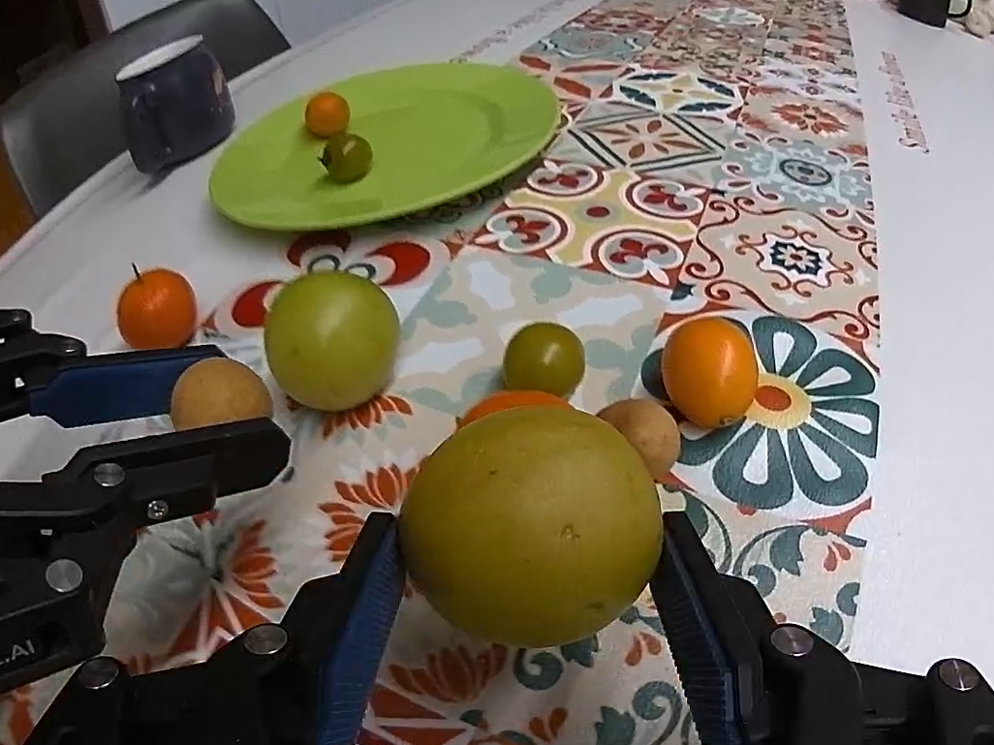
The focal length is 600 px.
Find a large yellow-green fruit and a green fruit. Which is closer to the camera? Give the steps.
Large yellow-green fruit: at (531, 526), depth: about 10.0 cm
Green fruit: at (332, 329), depth: about 18.5 cm
Depths: 10.0 < 18.5
Closer: large yellow-green fruit
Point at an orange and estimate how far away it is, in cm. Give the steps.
Pixel: (709, 356)
Endpoints: (695, 318), (725, 424)
Apparent size = sqrt((725 - 695)^2 + (424 - 318)^2) = 110 px
True size: about 3.6 cm
Depth = focal length * true size / apparent size = 600 * 3.6 / 110 = 19.6 cm
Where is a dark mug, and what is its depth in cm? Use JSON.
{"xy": [176, 107], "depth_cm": 35.7}
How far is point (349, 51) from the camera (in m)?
0.539
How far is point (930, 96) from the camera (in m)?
0.416
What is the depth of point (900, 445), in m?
0.184
